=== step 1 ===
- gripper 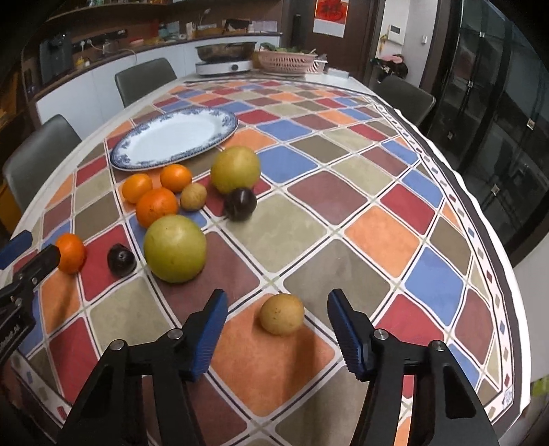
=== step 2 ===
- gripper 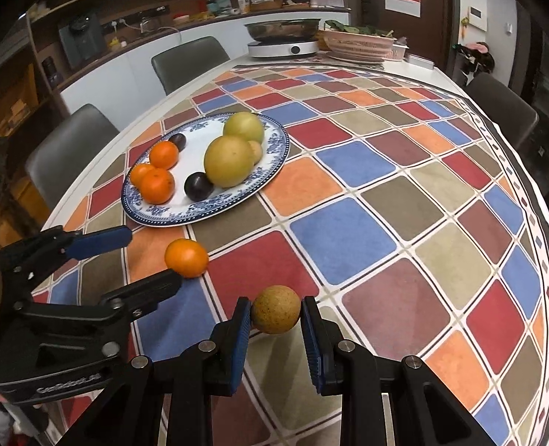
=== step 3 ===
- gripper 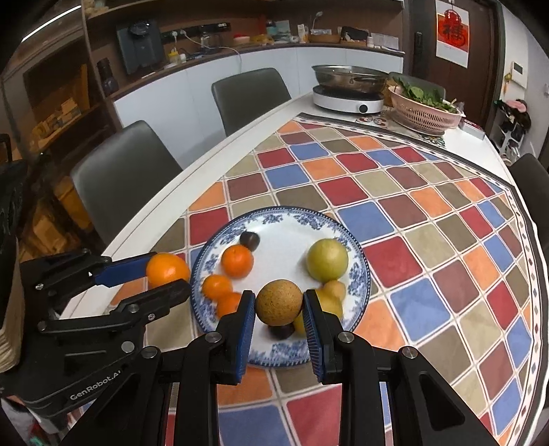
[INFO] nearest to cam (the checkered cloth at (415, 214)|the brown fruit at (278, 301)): the brown fruit
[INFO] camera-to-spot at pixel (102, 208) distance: 59 centimeters
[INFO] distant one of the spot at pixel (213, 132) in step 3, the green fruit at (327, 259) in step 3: the spot at pixel (213, 132) in step 3
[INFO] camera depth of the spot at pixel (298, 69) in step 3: 155 centimeters
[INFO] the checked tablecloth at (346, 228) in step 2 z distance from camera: 19 centimeters
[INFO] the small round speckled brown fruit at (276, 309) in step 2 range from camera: 11 centimeters
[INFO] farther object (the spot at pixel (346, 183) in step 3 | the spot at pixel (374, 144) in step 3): the spot at pixel (374, 144) in step 3
